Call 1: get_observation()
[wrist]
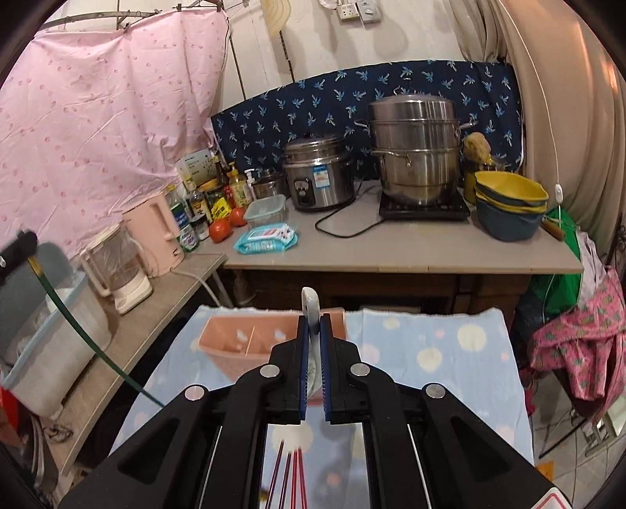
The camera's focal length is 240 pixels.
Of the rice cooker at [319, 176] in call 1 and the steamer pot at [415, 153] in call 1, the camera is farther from the rice cooker.
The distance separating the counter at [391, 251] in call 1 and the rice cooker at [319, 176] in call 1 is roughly 37.3 cm.
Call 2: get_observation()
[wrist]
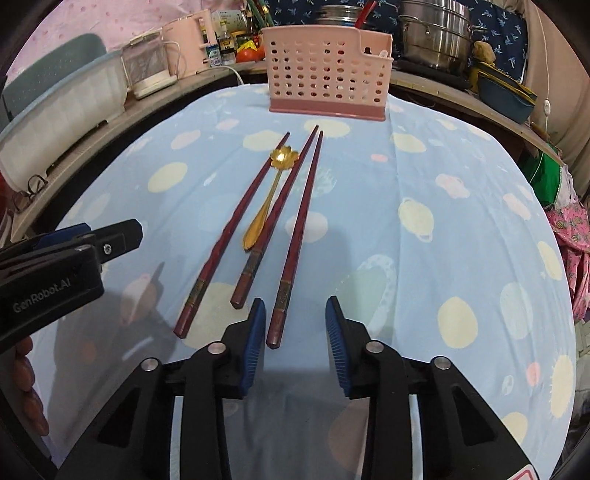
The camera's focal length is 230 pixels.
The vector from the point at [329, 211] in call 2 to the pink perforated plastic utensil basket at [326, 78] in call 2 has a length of 23.6 cm.
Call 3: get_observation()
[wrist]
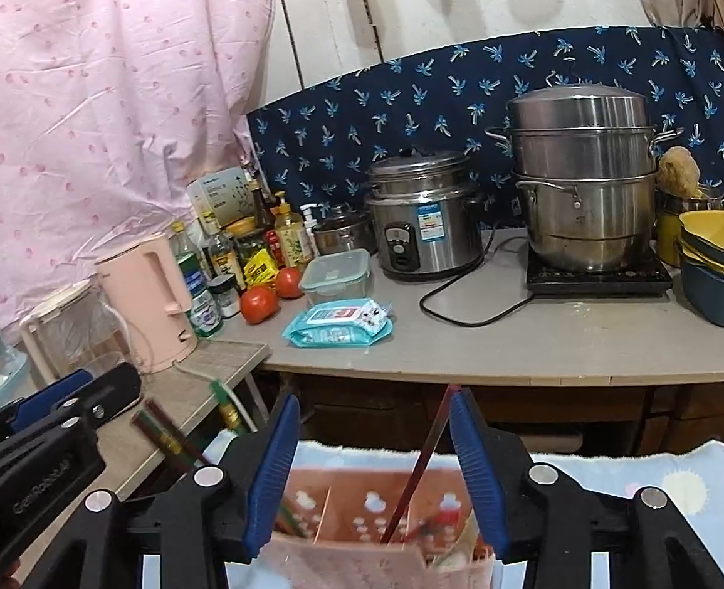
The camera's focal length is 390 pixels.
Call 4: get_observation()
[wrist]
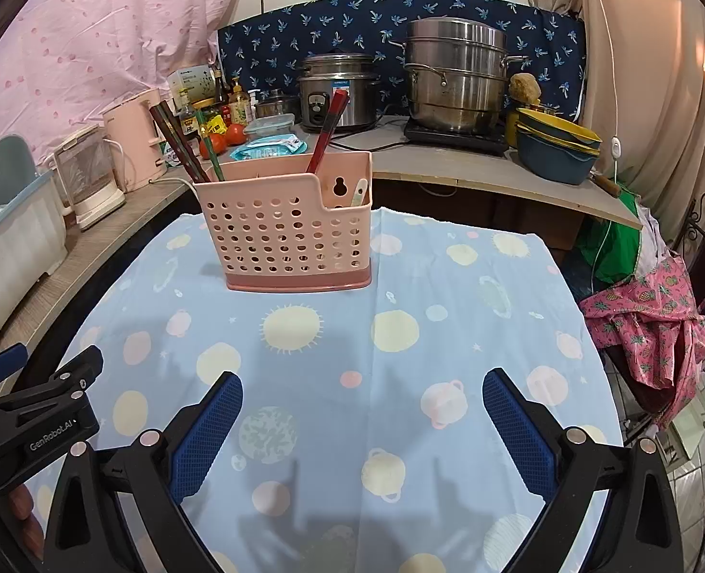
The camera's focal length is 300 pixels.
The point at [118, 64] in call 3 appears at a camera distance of 73.2 cm.
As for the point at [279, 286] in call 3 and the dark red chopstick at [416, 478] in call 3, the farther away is the point at [279, 286] in call 3.
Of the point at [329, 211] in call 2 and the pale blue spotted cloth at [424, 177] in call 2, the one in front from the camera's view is the point at [329, 211] in call 2.
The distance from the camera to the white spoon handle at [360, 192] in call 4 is 33.2 cm.
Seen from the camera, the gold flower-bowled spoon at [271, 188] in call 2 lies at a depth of 19.4 cm.
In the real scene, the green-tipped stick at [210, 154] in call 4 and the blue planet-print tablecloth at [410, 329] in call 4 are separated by 30.3 cm, point to point.
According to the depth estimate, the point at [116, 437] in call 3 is 50.3 cm from the camera.
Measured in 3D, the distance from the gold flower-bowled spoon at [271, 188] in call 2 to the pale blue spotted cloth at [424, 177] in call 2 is 15.6 cm.
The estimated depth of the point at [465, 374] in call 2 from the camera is 9.4 cm.
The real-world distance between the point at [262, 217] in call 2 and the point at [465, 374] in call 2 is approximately 18.2 cm.
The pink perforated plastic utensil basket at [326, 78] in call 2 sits 26.3 cm from the camera.
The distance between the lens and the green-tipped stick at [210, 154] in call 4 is 29.7 cm.
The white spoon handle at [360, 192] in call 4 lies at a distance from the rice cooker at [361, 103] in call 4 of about 64.2 cm.
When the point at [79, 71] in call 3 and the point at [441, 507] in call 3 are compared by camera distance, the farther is the point at [79, 71] in call 3.
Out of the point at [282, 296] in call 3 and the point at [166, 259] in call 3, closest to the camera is the point at [166, 259] in call 3.
